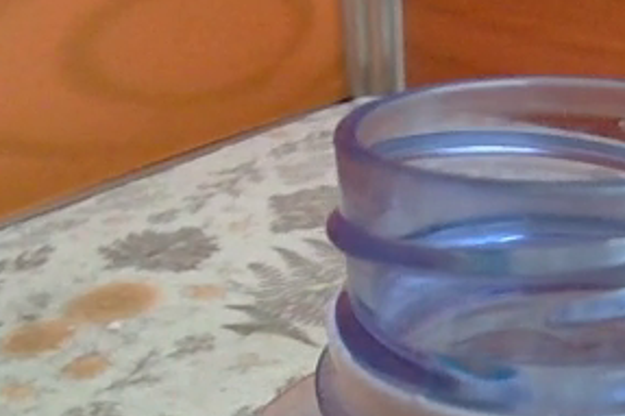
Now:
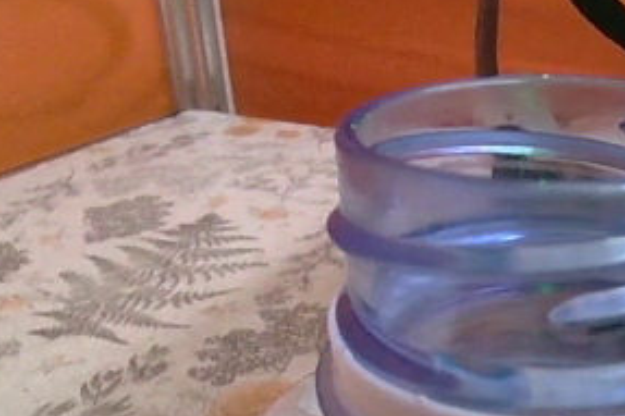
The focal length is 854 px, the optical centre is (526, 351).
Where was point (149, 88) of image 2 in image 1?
[325, 72]
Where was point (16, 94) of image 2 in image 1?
[204, 76]
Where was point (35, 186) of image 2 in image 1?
[221, 169]
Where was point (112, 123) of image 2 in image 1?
[288, 105]
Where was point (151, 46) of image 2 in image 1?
[330, 30]
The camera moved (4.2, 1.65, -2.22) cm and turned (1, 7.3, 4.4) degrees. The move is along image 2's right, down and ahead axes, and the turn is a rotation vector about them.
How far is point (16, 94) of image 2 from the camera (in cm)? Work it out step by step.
In image 1: (204, 76)
Lens distortion: too large to triangulate
Depth ~ 61.2 cm
